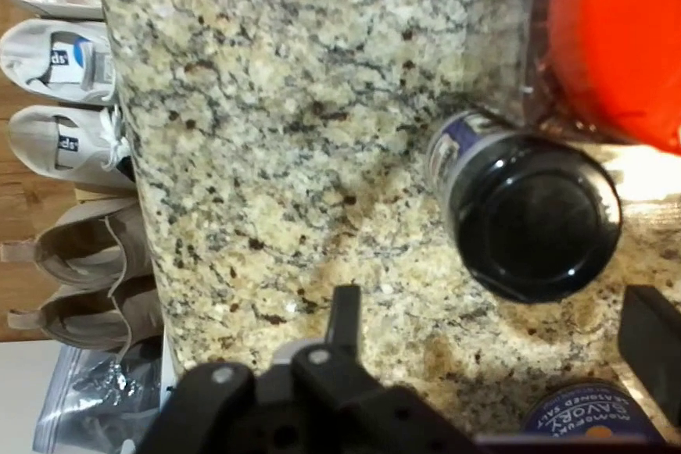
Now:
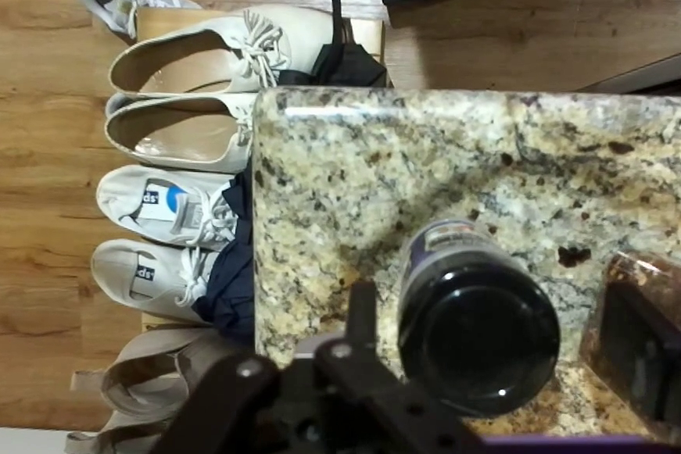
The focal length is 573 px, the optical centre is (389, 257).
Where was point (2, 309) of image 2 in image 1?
out of view
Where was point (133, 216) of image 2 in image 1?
[43, 79]
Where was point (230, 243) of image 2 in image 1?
hidden
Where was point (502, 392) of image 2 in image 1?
moved
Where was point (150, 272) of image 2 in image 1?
[74, 142]
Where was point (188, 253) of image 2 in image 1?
[107, 113]
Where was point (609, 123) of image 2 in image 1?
out of view
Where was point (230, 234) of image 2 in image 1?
hidden
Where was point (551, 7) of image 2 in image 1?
out of view
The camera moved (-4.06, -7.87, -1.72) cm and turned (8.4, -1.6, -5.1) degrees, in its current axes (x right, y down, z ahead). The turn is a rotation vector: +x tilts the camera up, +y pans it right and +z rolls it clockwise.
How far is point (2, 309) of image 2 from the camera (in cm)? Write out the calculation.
Same point in image 1: out of view, so can't triangulate
Depth by eye: about 116.0 cm
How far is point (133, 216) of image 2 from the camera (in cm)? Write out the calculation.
Same point in image 1: (43, 79)
Lens distortion: small
Corrected for the turn = (43, 79) rotated by (-8.4, 1.6, 5.1) degrees = (89, 142)
Shift in y = 142 - 216 = -74 px
Pixels from centre = 142 - 257 = -115 px
Depth = (focal length * move down - pixels from centre * move ahead) / shift = (573 * (-7.87) - (-115) * (-1.72)) / (-74) = (-4509.51 - 197.8) / (-74) = -4707.31 / (-74) = 63.6 cm
